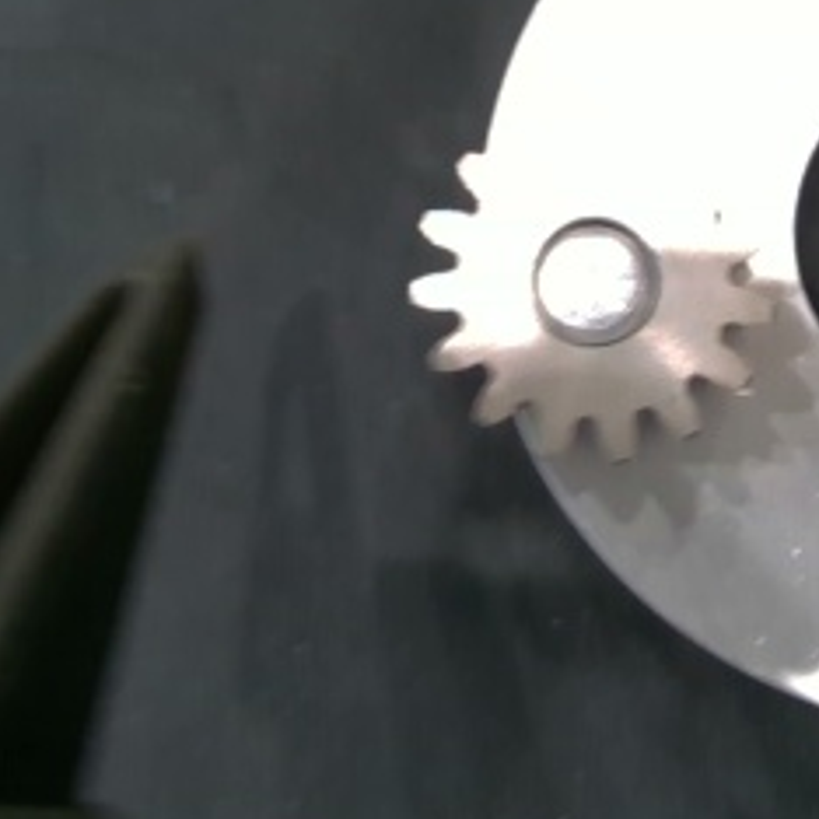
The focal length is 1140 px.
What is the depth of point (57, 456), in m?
0.092
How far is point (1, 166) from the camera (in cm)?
17.9
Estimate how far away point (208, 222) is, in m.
0.177
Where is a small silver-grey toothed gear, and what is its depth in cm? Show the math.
Pixel: (593, 313)
Edge pixels: (435, 274), (733, 387)
Size in the image = sqrt((733 - 435)^2 + (387 - 274)^2) = 319 px
Actual size: about 4.4 cm
Depth = focal length * actual size / size in the image = 1140 * 4.4 / 319 = 15.7 cm
